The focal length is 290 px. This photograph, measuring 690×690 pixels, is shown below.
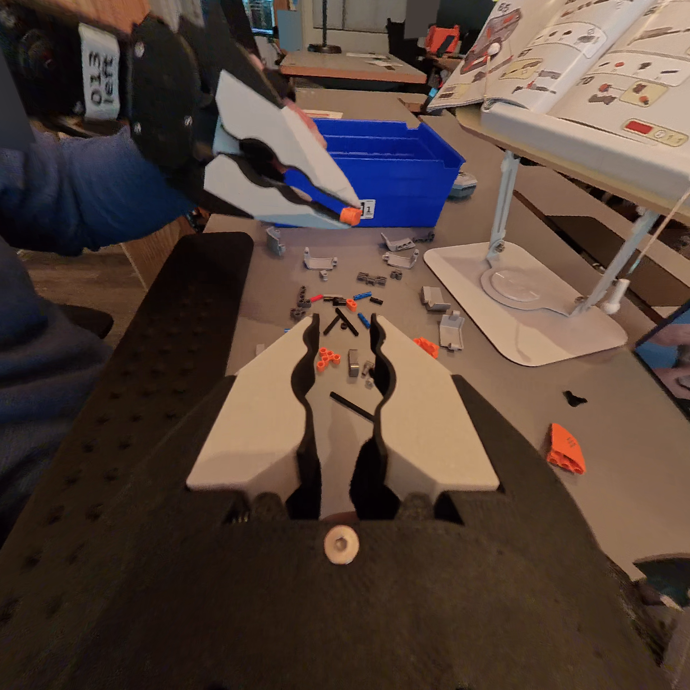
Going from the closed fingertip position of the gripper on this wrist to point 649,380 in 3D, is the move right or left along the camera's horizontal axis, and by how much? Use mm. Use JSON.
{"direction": "right", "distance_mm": 310}

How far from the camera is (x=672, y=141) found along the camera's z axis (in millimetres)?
197

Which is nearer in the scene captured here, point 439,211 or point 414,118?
point 439,211

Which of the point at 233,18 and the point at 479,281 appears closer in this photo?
the point at 479,281

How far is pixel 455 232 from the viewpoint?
1.577ft

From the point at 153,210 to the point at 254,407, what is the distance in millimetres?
354

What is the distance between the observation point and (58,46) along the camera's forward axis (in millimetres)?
132

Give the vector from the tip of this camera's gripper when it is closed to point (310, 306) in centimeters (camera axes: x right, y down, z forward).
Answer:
(-4.1, -3.0, 18.6)

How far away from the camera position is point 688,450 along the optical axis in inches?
9.72

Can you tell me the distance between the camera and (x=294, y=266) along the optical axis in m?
0.39

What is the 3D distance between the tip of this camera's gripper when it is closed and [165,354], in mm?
196

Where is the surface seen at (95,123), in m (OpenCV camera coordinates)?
(-0.144, -0.128, 0.167)

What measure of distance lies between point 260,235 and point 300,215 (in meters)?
0.29

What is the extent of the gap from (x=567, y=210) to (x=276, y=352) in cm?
69.5

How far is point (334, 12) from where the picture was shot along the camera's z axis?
492.3 cm

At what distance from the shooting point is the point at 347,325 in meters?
0.32

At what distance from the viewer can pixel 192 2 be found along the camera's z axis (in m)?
3.92

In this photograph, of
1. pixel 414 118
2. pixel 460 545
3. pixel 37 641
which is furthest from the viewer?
pixel 414 118

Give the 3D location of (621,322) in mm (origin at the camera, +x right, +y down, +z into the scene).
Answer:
(335, -27, 351)

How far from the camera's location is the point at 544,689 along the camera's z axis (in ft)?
0.12

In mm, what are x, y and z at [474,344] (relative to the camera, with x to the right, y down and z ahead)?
(141, 0, 316)

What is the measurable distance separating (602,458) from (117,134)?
0.54 m

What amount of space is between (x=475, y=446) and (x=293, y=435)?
45 mm

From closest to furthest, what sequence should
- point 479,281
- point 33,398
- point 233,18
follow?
1. point 33,398
2. point 479,281
3. point 233,18

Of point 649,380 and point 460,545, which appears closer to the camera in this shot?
point 460,545

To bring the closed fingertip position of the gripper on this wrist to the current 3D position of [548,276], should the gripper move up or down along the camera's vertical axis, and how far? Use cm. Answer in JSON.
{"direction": "up", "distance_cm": 8.0}
